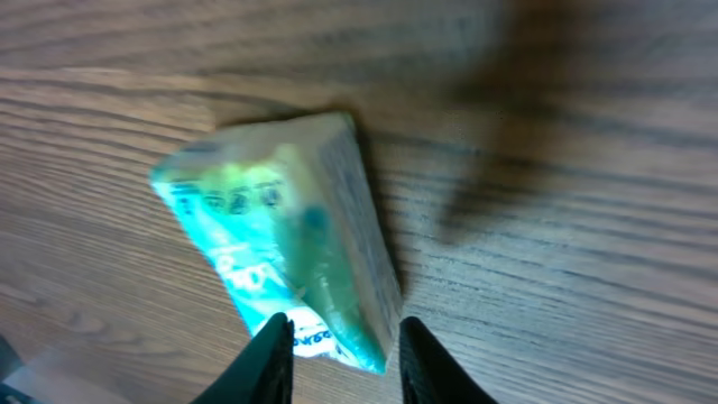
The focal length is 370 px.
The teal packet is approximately 0.047 m in width.
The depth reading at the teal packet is 0.082 m.
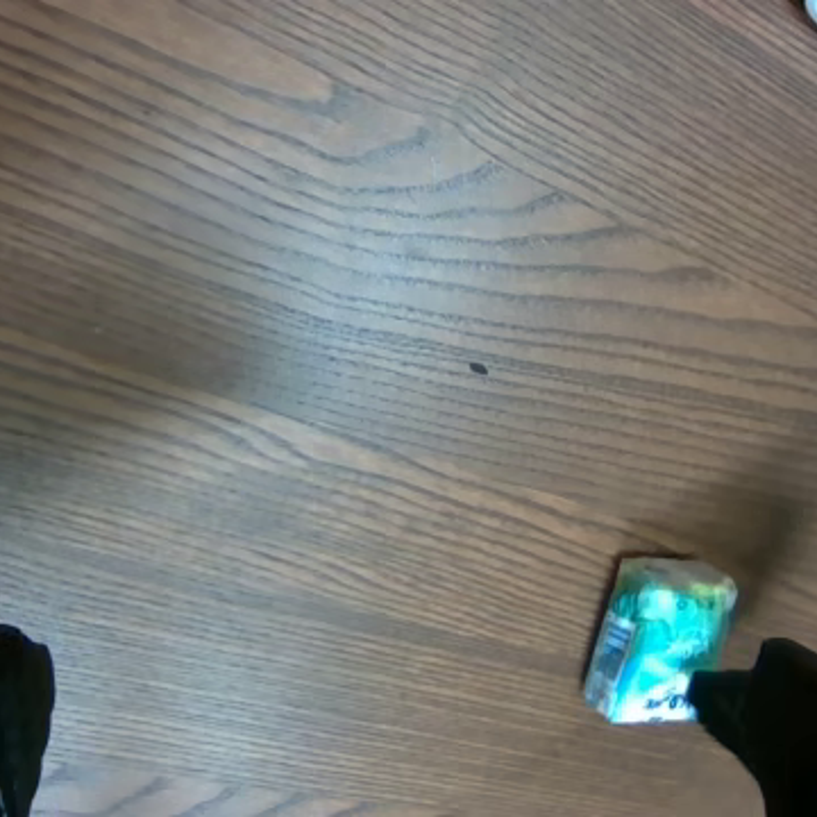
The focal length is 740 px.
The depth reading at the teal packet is 0.323 m.
